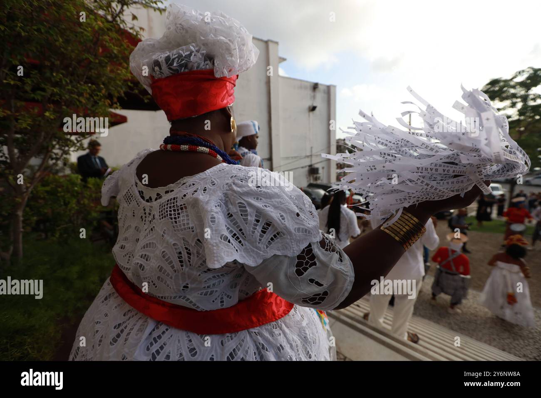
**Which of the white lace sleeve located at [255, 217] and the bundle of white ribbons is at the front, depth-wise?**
The white lace sleeve is nearer the lens.

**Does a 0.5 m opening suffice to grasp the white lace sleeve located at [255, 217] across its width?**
Yes

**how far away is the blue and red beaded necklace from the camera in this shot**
I'd say 0.743 m.

